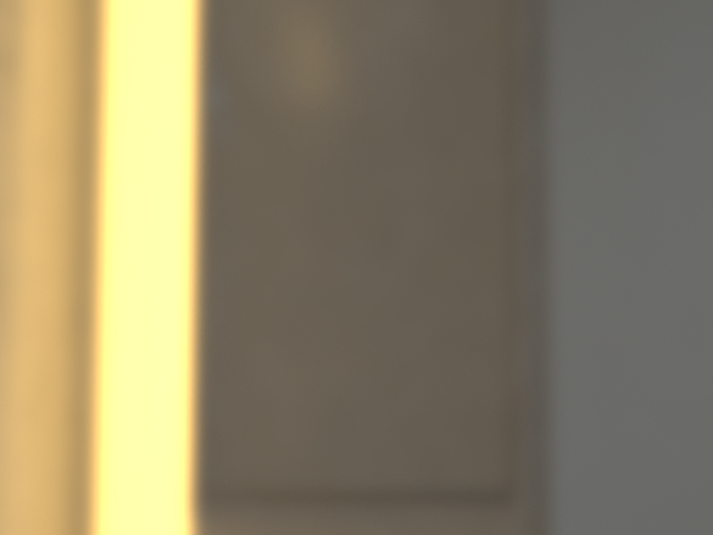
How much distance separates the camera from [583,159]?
0.80 ft

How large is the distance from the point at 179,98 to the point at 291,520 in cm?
10

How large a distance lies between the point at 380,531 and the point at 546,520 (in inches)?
1.5

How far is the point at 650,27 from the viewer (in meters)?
0.24

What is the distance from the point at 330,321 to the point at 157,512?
0.19 feet

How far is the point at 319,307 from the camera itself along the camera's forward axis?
25 cm

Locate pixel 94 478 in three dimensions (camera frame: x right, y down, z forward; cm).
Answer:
(-6, 5, 25)

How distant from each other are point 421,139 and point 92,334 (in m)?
0.09

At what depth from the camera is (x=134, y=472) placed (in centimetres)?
25

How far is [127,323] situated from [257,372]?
32 mm

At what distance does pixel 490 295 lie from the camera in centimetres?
24

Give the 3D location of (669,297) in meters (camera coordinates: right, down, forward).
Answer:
(0.07, 0.01, 0.24)

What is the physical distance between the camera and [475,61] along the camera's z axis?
0.25 meters

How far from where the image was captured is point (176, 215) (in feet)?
0.82

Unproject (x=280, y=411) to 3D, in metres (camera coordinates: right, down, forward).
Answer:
(-0.02, 0.03, 0.25)

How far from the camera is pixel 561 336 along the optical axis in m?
0.24

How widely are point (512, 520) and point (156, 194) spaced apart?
110mm

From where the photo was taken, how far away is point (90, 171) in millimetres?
252
